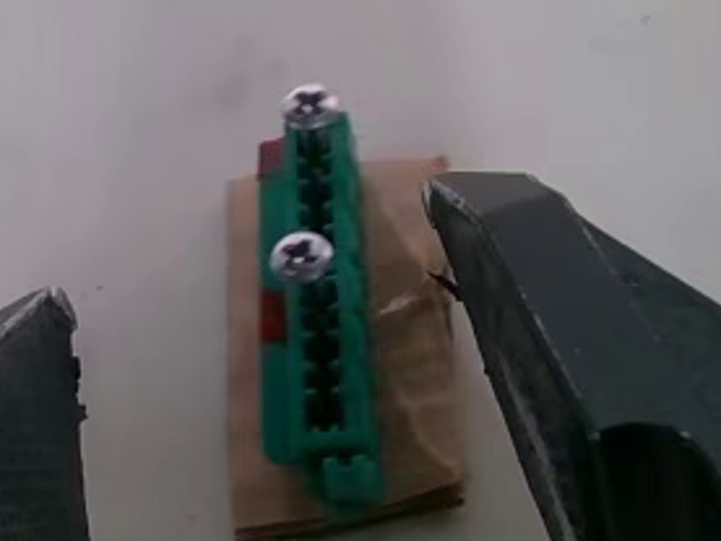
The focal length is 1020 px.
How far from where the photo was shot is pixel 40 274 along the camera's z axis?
0.400 feet

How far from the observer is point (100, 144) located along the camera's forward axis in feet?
0.43

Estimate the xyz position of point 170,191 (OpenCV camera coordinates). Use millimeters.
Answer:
(-24, -10, 129)

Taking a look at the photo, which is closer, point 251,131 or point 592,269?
point 592,269

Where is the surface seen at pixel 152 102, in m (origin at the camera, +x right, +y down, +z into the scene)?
(-0.028, -0.023, 0.136)

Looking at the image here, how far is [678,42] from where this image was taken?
14.3 cm

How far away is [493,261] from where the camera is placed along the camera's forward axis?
0.308 feet

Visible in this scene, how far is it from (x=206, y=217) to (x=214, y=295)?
11 mm

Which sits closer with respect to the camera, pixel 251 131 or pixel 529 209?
pixel 529 209

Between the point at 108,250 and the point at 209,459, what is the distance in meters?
0.03

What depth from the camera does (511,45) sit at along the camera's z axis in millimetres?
142

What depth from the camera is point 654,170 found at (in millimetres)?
132

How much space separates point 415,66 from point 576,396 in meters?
0.08

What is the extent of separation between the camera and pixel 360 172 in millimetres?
127

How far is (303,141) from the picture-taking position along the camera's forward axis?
0.11 meters
